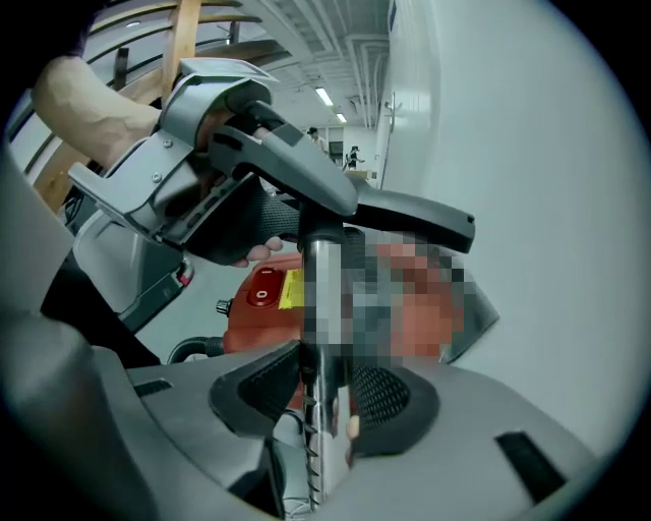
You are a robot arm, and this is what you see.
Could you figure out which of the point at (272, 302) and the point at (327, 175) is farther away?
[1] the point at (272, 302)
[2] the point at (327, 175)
1
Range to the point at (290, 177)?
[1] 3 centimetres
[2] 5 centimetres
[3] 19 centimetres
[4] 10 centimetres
4
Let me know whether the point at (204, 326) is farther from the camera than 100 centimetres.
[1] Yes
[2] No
2
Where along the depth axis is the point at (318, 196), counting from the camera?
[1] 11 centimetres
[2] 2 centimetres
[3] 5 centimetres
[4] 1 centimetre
1
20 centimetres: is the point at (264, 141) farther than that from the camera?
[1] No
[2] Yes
1
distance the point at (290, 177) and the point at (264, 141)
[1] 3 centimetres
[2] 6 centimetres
1
